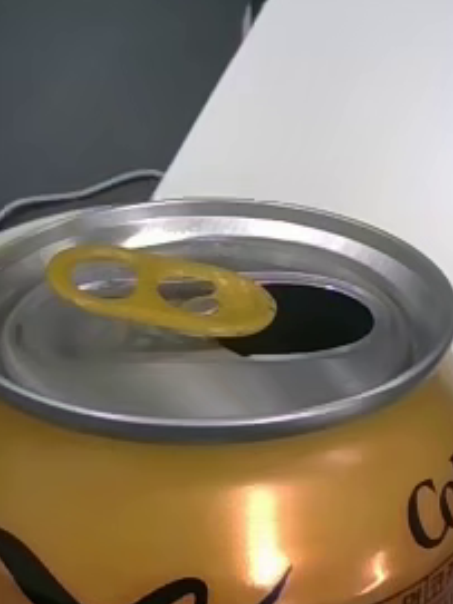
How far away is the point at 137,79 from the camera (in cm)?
152.1

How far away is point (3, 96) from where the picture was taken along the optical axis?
148.5cm

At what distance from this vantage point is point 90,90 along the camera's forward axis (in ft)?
4.937

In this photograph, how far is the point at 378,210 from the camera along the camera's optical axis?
1.937 feet

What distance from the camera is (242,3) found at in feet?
5.260

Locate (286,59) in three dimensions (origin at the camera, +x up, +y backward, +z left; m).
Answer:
(0.172, -0.632, -0.043)

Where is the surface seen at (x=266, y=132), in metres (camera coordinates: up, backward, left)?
(0.115, -0.605, -0.027)

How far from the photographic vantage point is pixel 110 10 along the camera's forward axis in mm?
1572

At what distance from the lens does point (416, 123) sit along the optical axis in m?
0.622

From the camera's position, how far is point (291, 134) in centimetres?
60.7

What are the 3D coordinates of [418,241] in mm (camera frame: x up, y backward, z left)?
(39, -584, -127)

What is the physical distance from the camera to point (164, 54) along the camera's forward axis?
60.87 inches
